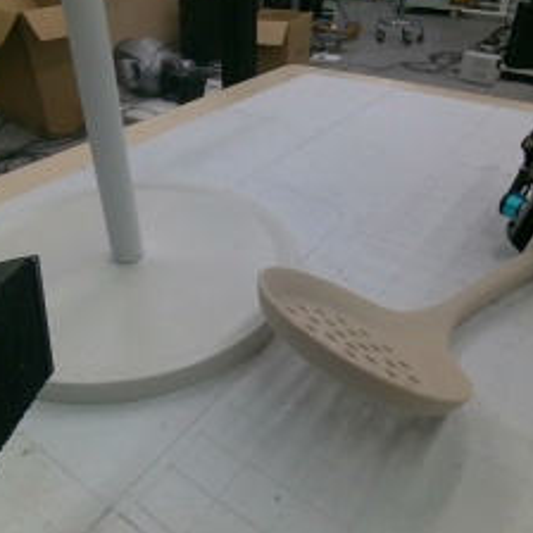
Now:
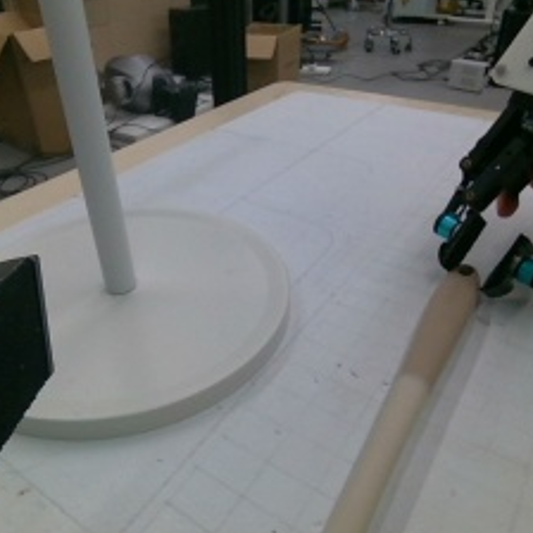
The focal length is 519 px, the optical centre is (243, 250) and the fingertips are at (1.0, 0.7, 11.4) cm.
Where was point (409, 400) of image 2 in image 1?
[417, 377]
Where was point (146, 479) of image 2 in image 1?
[149, 443]
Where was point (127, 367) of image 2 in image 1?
[132, 334]
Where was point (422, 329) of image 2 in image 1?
[431, 308]
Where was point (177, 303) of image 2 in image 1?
[184, 274]
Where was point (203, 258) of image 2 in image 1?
[211, 231]
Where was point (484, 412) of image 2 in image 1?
[491, 389]
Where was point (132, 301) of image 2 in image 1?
[138, 270]
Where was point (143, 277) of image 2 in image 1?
[151, 247]
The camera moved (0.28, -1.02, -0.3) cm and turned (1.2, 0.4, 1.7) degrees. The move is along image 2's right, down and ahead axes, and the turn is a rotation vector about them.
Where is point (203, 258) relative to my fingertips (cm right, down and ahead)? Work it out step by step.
Match in image 1: (211, 231)
Lens distortion: small
With the camera's turn undone = (211, 231) rotated by (-1.2, -0.4, -1.7) degrees = (207, 243)
Shift in y = 243 − 258 = -15 px
Pixels from centre = 243 − 250 = -7 px
Depth = (focal length × move down − pixels from centre × move ahead) / shift = (519 × (-1.02) − (-7) × (-0.3)) / (-15) = (-529.38 − 2.1) / (-15) = -531.48 / (-15) = 35.4 cm
Right of the camera = (x − centre x) × depth / focal length = (203 − 243) × 35.4 / 519 = -2.7 cm
Down from the camera = (y − centre y) × depth / focal length = (258 − 250) × 35.4 / 519 = 0.5 cm
Offset = (right, down, depth) − fingertips = (-2.7, 0.5, 35.4) − (1.0, 0.7, 11.4) = (-3.7, -0.2, 24.0) cm
Would the fingertips close on that exact spot? no
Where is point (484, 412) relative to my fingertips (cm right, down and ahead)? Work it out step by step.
Match in image 1: (491, 389)
Lens distortion: small, but the point shifts too little to triangulate reliably
Depth ≈ 24.7 cm
Right of the camera ≈ 11.6 cm
Down from the camera ≈ 7.8 cm
Offset = (right, down, depth) − fingertips = (11.6, 7.8, 24.7) − (1.0, 0.7, 11.4) = (10.6, 7.1, 13.3) cm
Would the fingertips close on that exact spot? no
